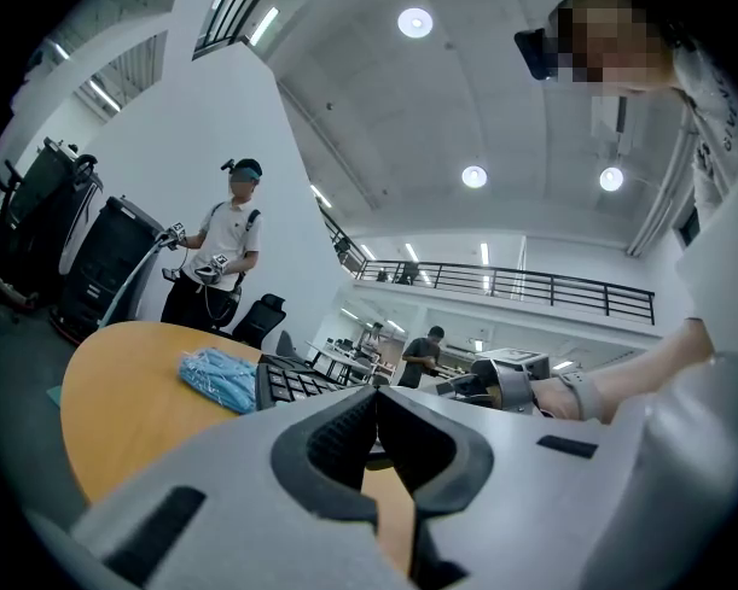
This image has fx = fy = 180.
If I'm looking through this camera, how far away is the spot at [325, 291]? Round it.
3.0 m.
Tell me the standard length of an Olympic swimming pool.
50 metres
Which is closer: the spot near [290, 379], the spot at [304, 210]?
The spot near [290, 379].
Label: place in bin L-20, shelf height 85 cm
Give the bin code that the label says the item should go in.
L-20
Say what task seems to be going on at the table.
Handling tabletop items with hand-held grippers
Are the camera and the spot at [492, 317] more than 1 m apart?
Yes.
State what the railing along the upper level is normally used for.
It keeps people from falling off the edge of the upper floor.
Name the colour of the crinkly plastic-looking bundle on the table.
Light blue
